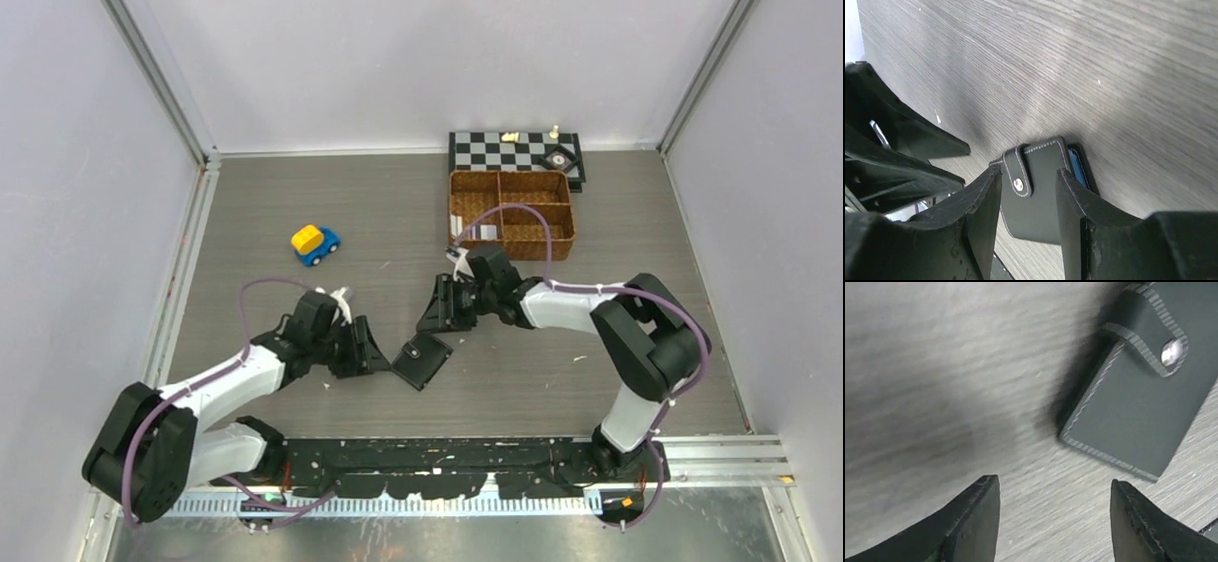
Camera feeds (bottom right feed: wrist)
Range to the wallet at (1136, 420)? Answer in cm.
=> 18.0 cm
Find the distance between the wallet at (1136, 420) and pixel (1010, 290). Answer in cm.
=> 7.8 cm
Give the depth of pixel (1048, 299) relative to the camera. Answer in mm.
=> 149 mm
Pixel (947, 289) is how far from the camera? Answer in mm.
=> 128 mm
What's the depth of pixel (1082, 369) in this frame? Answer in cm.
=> 17.1 cm
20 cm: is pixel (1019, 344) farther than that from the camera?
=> no
